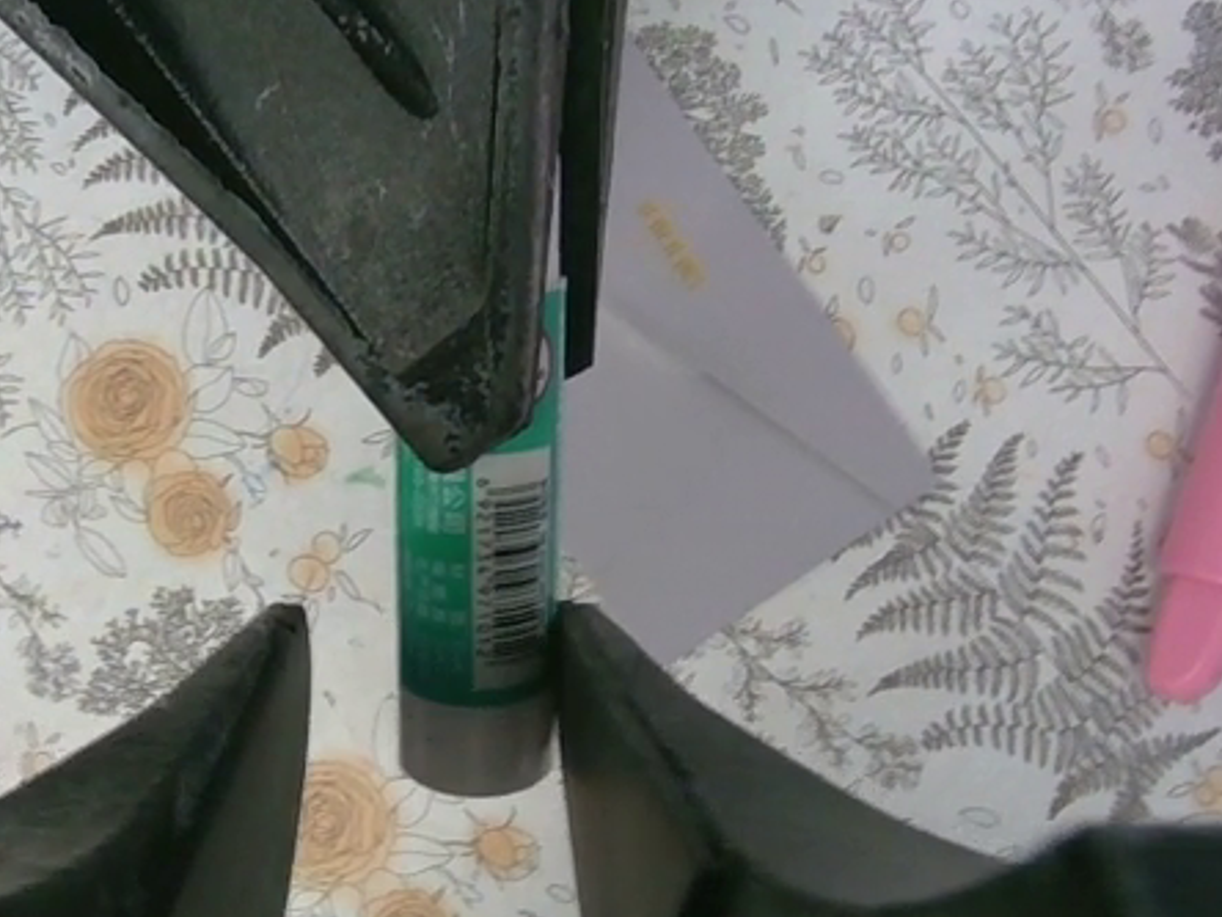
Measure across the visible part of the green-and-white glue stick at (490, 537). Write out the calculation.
Real size: about 1.8 cm
Edge pixels: (398, 535), (557, 539)
Size in pixels = sqrt((557 - 398)^2 + (539 - 535)^2) = 159 px
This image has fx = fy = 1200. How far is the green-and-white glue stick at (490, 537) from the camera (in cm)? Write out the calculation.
Distance = focal length * real size / size in pixels = 1200 * 1.8 / 159 = 13.6 cm
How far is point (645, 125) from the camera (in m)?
0.39
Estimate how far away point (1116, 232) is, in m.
0.38
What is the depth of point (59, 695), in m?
0.37
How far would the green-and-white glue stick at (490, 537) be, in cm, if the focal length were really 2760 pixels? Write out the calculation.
Distance = focal length * real size / size in pixels = 2760 * 1.8 / 159 = 31.2 cm
